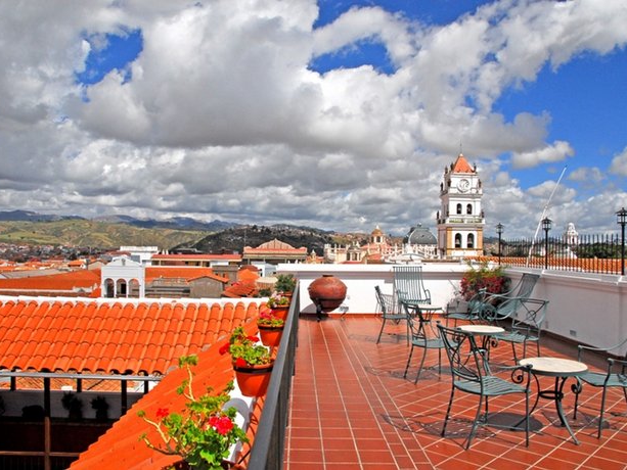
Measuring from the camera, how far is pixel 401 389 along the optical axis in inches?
209

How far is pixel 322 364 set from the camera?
21.0ft

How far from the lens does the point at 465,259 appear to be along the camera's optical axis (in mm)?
11821

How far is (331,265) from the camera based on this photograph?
10.8m

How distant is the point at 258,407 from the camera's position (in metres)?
3.41

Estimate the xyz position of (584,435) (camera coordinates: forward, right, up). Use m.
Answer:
(4.05, 2.15, -1.60)

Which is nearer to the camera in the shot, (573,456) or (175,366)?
(573,456)

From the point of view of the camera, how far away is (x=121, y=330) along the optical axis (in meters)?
8.18

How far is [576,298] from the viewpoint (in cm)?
799

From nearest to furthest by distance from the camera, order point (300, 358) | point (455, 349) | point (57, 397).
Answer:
point (455, 349)
point (300, 358)
point (57, 397)

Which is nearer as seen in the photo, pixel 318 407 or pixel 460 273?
pixel 318 407

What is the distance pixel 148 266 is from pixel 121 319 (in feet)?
220

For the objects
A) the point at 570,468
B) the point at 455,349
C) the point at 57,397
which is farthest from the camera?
the point at 57,397

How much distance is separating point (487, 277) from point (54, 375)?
7908 mm

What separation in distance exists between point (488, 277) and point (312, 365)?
17.5 ft

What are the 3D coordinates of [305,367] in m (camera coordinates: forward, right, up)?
(6.23, -0.10, -1.63)

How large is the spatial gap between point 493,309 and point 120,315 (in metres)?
6.18

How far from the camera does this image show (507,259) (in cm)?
1110

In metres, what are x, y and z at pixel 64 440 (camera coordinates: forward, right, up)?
(8.19, -4.04, -3.36)

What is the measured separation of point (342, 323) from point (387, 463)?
6304 millimetres

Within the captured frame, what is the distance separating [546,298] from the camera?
8.92m

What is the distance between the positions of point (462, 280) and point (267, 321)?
6613 millimetres

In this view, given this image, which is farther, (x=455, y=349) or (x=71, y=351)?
(x=71, y=351)
